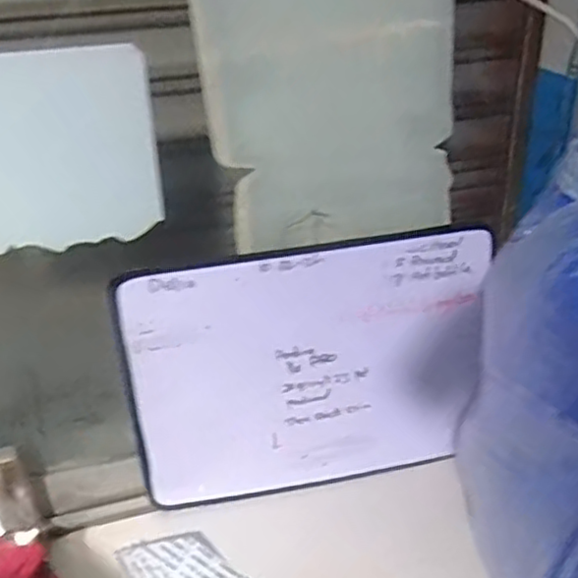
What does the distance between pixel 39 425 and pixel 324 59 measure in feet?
1.501

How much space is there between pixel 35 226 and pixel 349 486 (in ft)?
1.432

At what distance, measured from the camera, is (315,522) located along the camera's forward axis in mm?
735

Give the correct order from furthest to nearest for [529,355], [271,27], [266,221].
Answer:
[266,221], [271,27], [529,355]

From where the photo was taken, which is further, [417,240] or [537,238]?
[417,240]

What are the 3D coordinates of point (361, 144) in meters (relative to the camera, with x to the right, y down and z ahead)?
(0.069, -0.136, 0.658)

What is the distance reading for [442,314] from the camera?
0.745m

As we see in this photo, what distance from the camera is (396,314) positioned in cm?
72.7

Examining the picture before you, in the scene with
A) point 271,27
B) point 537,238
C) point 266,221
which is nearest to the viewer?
point 537,238

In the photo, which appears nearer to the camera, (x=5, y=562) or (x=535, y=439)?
(x=535, y=439)

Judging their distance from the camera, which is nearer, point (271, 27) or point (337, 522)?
point (271, 27)

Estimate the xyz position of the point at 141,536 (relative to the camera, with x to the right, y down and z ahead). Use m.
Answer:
(-0.158, 0.264, 0.726)

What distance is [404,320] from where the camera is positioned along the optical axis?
0.734m

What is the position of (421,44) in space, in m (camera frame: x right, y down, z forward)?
(0.115, -0.211, 0.605)

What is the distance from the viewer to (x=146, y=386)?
2.289 feet

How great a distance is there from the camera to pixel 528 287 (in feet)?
1.556

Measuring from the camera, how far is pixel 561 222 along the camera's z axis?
49.2 centimetres

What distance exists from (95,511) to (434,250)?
46.6cm

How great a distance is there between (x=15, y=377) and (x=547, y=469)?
1.629 feet

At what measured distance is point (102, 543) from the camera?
729 mm

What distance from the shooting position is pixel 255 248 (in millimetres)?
674

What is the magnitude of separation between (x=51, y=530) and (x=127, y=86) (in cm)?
47.8

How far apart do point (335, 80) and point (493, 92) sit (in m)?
0.476
